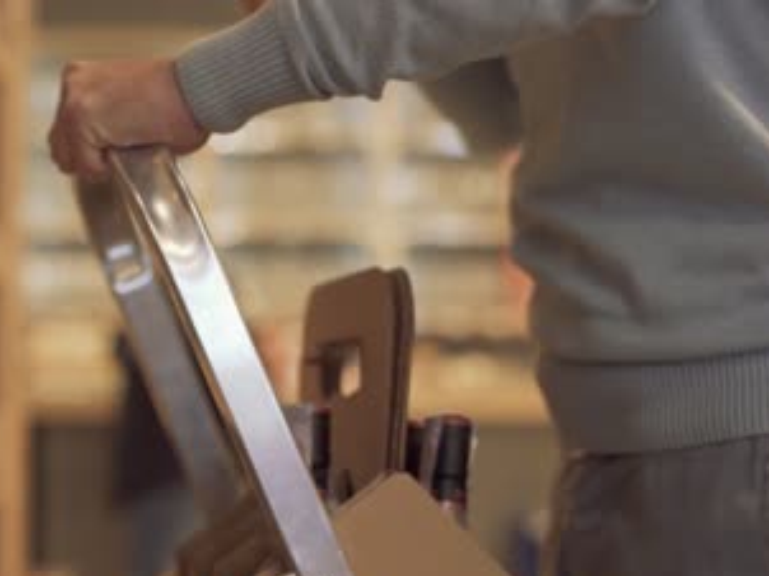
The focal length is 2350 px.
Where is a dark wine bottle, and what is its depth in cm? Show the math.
Pixel: (449, 462)
Endpoints: (446, 416), (462, 526)
Size in the image = sqrt((462 - 446)**2 + (526 - 416)**2) = 111 px
Real size ~ 7.5 cm
Distance = focal length * real size / size in the image = 2350 * 7.5 / 111 = 158.8 cm
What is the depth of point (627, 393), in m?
1.60
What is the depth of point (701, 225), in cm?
156.4
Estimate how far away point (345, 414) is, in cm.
166.1
